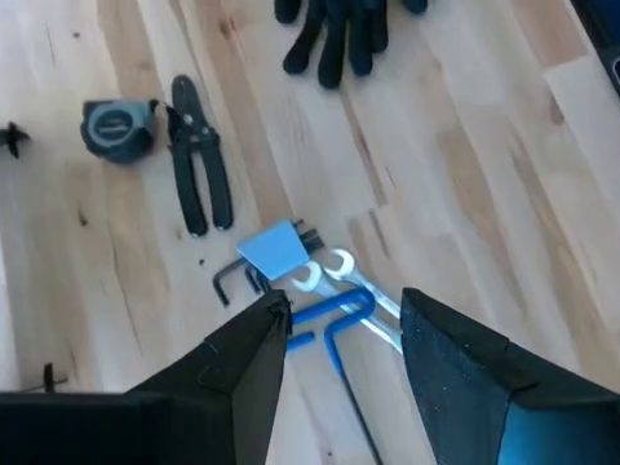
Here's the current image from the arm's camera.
- what is the distance from camera to the point at [288, 134] minus the distance to the point at [506, 373]
(Unit: m) Reply in plain English.
- About 0.343 m further away.
- Let me know the depth of the point at [92, 346]. (Unit: m) Reply in plain English.
- Close to 0.393 m.
- Q: distance between the point at [506, 373] and the point at [69, 239] in m? Reply in plain English.
- The distance is about 0.441 m.
- Give me the depth of the point at [69, 239]. (Unit: m) Reply in plain English.
- About 0.413 m from the camera.
- What is the direct line distance between the point at [123, 216] and the point at [16, 248] in m? Reply in plain English.
- 0.117 m
- Compute the depth of the point at [16, 248] in camera coordinates. (Unit: m) Reply in plain English.
- Looks like 0.417 m.
